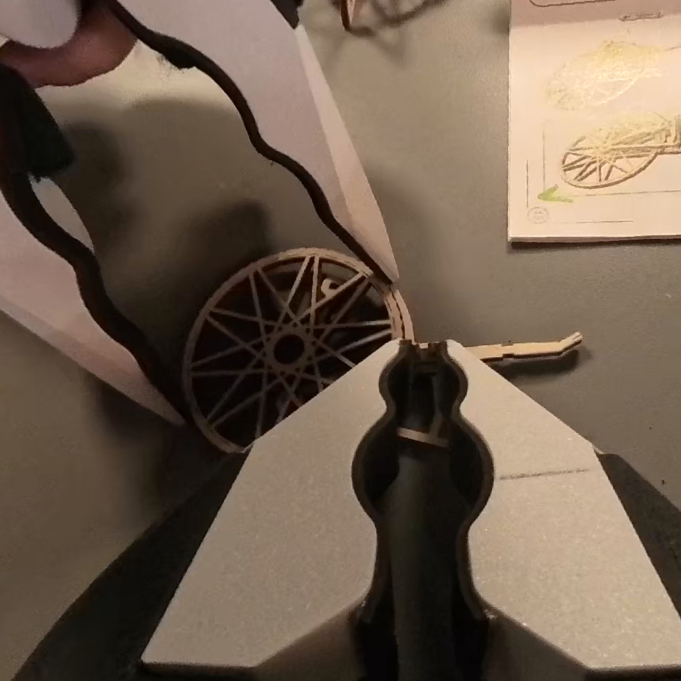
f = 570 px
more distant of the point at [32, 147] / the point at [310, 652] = point at [32, 147]
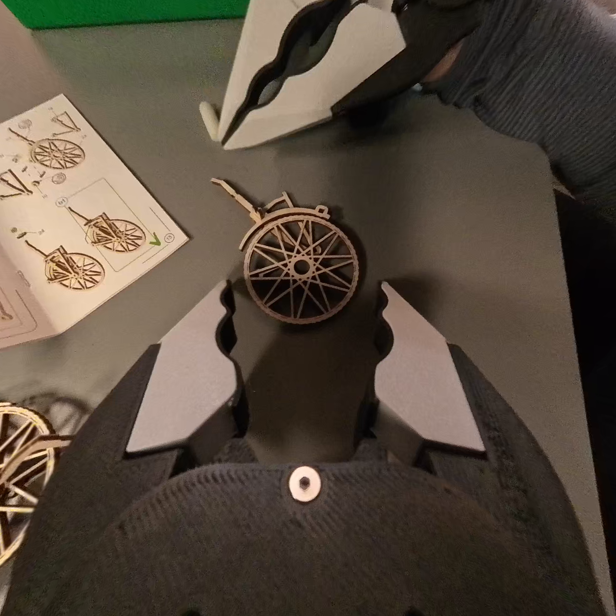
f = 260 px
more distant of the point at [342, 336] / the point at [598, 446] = point at [598, 446]
